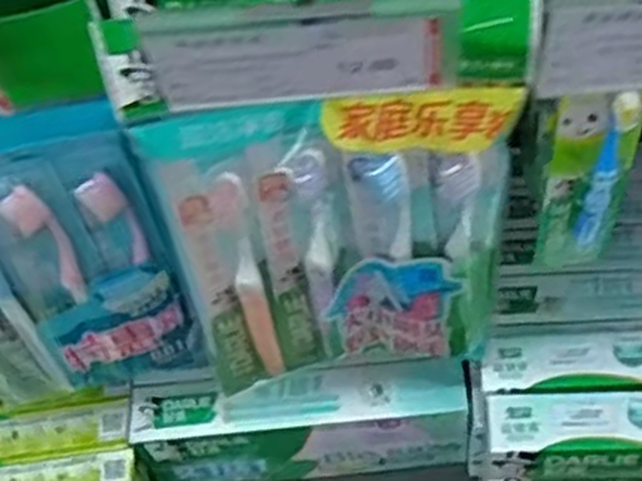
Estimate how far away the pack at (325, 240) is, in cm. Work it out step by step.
Opposite edges: (134, 154), (510, 157)
Physical span ~ 19.8 cm
Apparent span = sqrt((510 - 134)**2 + (157 - 154)**2) = 376 px
Focal length ~ 890 px
Depth = focal length * physical span / apparent span = 890 * 19.8 / 376 = 46.9 cm
